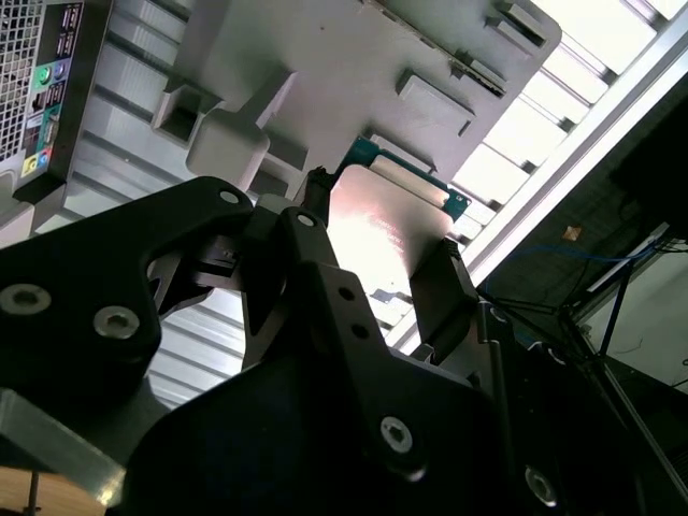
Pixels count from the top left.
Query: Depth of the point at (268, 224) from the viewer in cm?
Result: 11.5
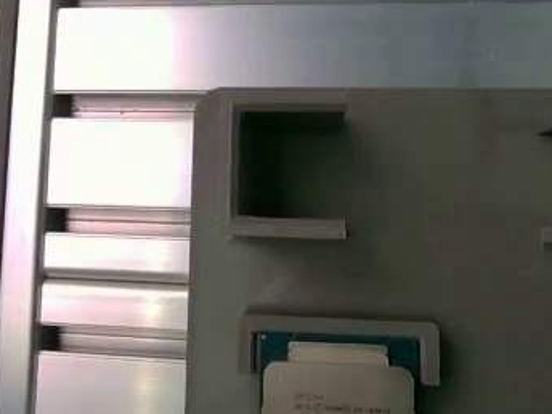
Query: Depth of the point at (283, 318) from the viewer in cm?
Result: 19.5
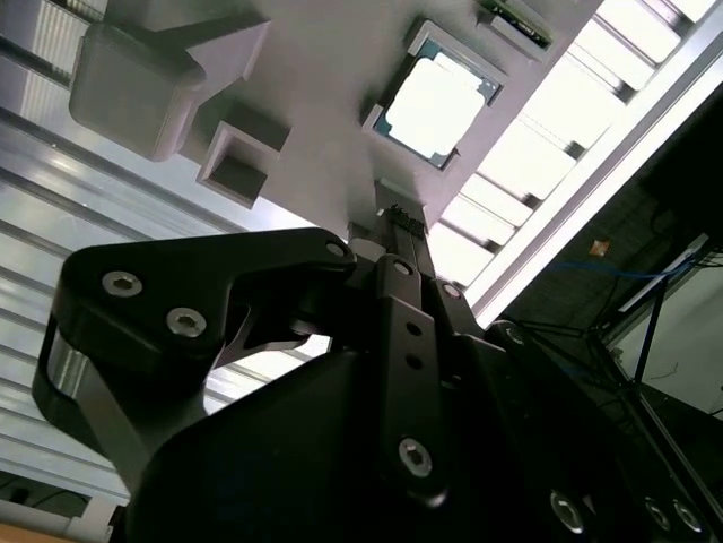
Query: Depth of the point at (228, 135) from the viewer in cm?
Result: 23.3
